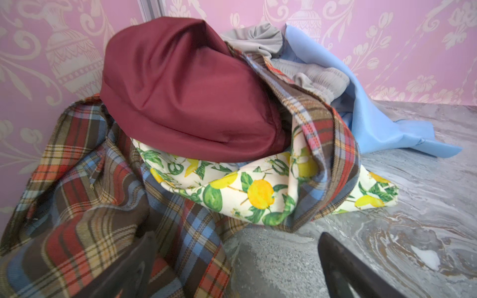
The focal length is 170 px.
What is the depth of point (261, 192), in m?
0.14
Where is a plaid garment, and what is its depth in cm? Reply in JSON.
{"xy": [93, 200], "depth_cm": 19.7}
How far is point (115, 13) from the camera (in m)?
0.30
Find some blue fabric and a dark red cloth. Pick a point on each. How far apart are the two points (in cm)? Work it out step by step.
Blue fabric: at (378, 133), depth: about 21.6 cm
Dark red cloth: at (184, 97), depth: about 15.4 cm
Gap across the image: about 23.3 cm
Depth gap = 21.6 - 15.4 = 6.2 cm
Distance = sqrt(gap across the image^2 + depth gap^2) = sqrt(23.3^2 + 6.2^2) = 24.1 cm
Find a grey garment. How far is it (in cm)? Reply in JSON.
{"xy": [259, 38], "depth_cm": 33.6}
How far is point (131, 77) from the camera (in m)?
0.16
